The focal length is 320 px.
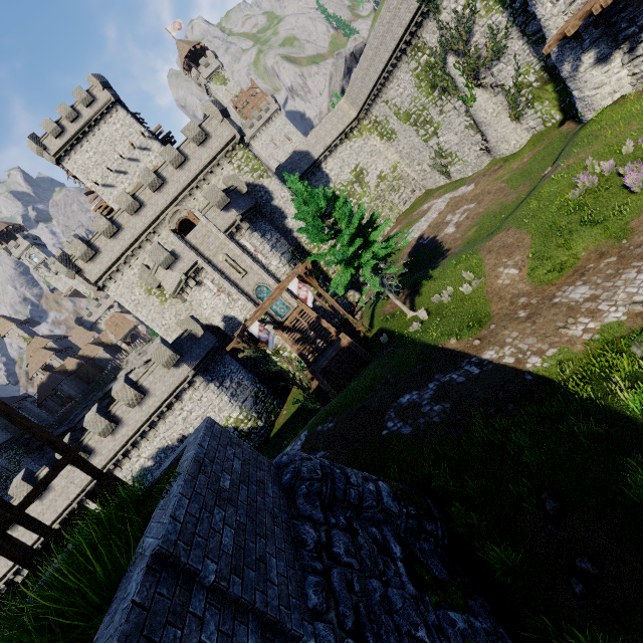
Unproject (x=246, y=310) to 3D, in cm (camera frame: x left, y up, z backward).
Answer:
(701, 99, -3011)

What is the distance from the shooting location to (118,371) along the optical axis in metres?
61.7

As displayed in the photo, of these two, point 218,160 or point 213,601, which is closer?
point 213,601

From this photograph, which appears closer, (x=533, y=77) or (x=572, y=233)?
(x=572, y=233)

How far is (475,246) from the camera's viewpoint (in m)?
19.9

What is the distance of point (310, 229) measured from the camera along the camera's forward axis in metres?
18.4

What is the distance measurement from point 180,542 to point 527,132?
35406 mm

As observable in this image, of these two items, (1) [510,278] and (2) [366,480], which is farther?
(1) [510,278]

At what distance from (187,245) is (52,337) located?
209ft

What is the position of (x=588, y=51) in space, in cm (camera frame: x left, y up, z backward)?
(-1458, 1475, -1758)

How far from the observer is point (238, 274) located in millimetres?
29422

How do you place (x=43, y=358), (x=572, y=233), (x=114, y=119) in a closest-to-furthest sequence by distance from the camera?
(x=572, y=233) → (x=114, y=119) → (x=43, y=358)

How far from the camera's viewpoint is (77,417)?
54.0 metres

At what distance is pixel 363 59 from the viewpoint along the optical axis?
108 feet

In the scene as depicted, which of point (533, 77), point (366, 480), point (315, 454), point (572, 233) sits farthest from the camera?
point (533, 77)

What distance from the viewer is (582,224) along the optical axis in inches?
550

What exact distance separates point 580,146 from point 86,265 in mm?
38306

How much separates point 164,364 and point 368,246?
1743 cm

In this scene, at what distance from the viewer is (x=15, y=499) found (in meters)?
24.1

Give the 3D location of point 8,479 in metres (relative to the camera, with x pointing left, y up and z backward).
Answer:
(41.04, -20.75, -42.16)

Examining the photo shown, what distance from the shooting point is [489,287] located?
16.2 metres

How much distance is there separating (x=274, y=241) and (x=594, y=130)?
23.6 meters

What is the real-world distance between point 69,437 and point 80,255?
1586 cm
